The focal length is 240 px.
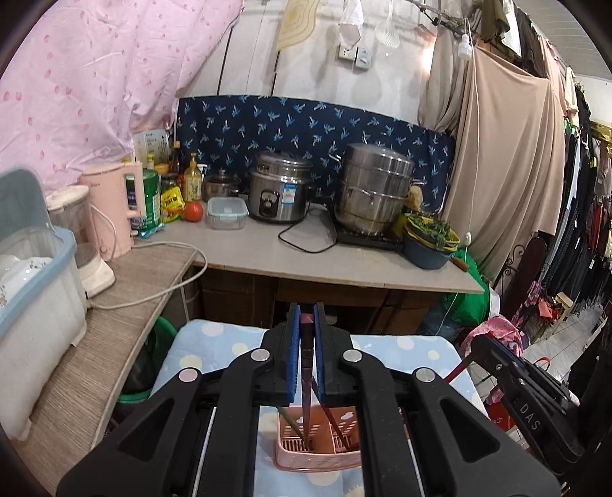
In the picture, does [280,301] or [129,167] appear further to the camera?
[280,301]

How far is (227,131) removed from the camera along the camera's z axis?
987 mm

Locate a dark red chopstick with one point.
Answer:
(306,367)

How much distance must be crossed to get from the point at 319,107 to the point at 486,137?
2.832ft

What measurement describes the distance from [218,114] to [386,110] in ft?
2.828

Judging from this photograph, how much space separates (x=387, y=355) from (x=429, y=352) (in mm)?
124

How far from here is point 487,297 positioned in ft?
3.077

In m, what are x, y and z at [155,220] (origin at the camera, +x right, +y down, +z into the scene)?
(-0.506, -0.094, 0.667)

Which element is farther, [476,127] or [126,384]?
[476,127]

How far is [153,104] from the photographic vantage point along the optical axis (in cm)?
69.2

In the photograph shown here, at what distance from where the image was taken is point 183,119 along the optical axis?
0.927 m

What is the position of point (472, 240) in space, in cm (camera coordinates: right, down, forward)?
(100.5, -4.7, 117.3)

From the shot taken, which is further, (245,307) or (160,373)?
(245,307)

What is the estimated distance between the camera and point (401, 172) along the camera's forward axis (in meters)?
0.753

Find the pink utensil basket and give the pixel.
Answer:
(318,457)

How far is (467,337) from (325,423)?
961 millimetres

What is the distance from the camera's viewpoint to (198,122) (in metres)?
0.948

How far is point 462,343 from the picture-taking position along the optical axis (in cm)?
86.0

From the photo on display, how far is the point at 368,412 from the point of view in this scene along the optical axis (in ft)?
0.164
